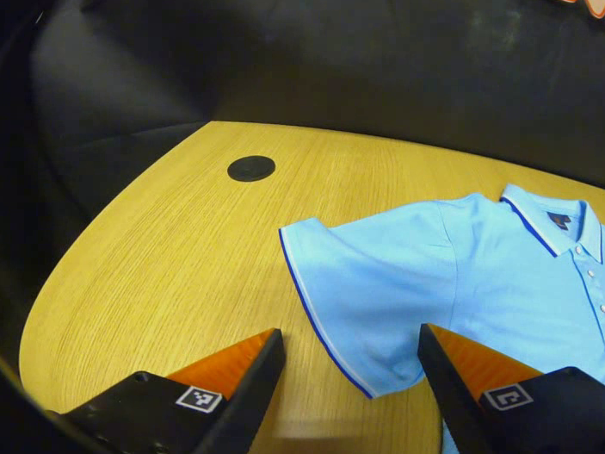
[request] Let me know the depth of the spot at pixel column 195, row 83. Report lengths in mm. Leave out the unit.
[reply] 352
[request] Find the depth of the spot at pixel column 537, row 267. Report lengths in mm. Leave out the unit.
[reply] 190
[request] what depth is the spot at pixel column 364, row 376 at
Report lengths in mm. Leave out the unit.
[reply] 131
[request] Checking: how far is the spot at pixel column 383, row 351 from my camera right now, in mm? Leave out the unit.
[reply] 143
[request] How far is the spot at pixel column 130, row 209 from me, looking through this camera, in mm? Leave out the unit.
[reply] 253
